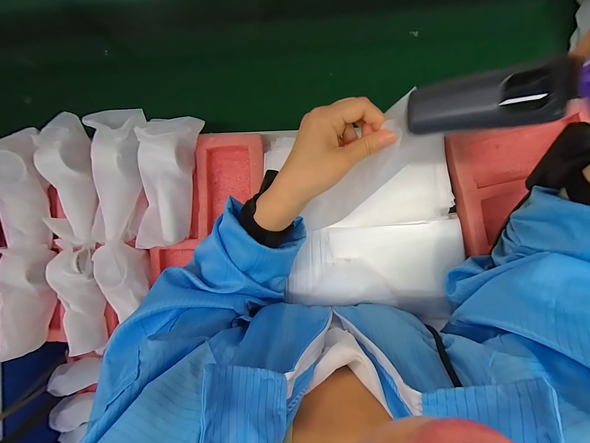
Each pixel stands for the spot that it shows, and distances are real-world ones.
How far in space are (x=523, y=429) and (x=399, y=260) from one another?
222 millimetres

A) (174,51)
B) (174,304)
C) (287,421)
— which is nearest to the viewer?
(287,421)

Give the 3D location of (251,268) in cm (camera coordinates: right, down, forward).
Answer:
(-5.0, 5.4, 28.7)

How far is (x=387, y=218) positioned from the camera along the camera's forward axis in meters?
0.340

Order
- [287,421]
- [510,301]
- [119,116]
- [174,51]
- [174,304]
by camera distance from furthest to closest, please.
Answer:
[174,51]
[119,116]
[174,304]
[510,301]
[287,421]

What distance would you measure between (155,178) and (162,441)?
0.983 feet

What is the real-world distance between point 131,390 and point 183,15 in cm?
53.0

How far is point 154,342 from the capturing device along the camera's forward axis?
209mm

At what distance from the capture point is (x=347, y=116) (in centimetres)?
23.0

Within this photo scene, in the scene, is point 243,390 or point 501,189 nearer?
point 243,390

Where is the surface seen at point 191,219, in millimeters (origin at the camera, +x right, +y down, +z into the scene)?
(-159, -4, 381)

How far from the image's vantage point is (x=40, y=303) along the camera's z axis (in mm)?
370

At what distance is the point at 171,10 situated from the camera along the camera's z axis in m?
0.414

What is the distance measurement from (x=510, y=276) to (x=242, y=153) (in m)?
0.361

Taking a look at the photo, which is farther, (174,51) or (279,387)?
(174,51)

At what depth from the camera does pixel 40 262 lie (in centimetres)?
36.4

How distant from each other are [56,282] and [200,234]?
0.651ft

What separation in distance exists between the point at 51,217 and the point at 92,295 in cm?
13.1

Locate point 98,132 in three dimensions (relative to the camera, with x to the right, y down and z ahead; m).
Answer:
(-0.265, -0.119, 0.336)

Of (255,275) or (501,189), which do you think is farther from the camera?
(501,189)

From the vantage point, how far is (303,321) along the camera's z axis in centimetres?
30.0

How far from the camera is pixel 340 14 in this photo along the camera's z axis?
418mm

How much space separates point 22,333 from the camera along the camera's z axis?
1.138 ft
